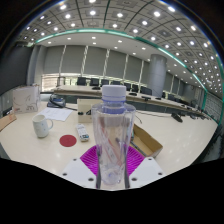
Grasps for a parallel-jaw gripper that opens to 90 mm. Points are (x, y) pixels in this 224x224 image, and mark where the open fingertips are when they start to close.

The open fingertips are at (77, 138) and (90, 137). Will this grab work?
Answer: Yes

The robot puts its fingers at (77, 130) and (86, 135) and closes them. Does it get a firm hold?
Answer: No

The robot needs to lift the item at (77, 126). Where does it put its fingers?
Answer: [[75, 133], [88, 132]]

